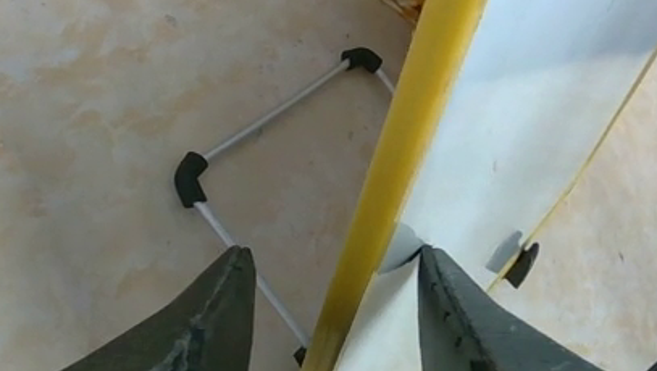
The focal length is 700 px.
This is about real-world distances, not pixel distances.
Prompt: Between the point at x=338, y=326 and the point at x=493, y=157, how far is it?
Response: 57 millimetres

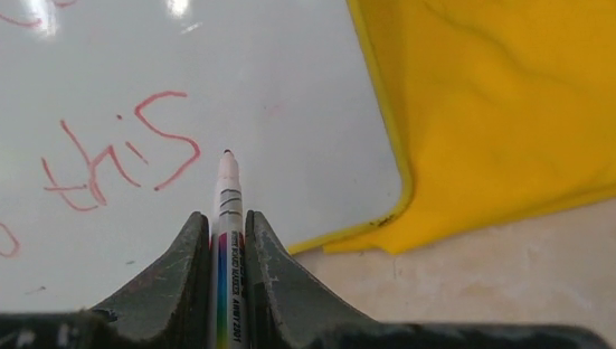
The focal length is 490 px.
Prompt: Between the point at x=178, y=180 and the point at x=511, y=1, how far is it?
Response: 226 millimetres

